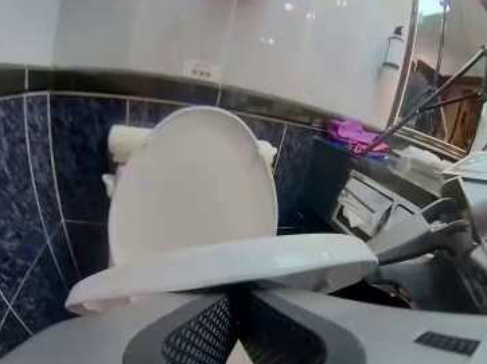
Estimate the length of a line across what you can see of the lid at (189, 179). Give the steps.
Actual size ≈ 30.4 cm
Edge pixels: (115, 194), (267, 164)
Apparent size = √((267 - 115)² + (194 - 164)²) = 155 px
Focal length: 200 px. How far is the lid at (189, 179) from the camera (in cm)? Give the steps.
Depth = focal length × actual size / apparent size = 200 × 30.4 / 155 = 39.2 cm
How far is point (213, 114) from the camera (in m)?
0.376
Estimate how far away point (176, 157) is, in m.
0.376
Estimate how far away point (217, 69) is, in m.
0.505
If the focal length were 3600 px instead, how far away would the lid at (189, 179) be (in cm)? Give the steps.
Depth = focal length × actual size / apparent size = 3600 × 30.4 / 155 = 706.1 cm
